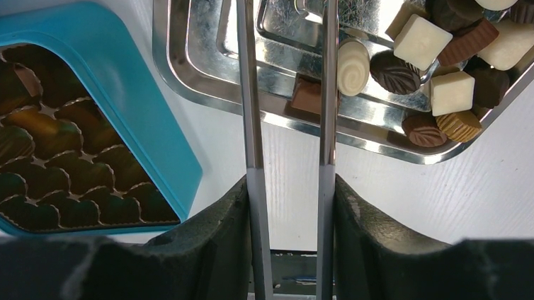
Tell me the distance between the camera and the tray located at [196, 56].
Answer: It's 22.4 centimeters away.
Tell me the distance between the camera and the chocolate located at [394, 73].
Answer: It's 21.0 centimeters away.
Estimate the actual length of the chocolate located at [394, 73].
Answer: I'd guess 3.9 centimeters.
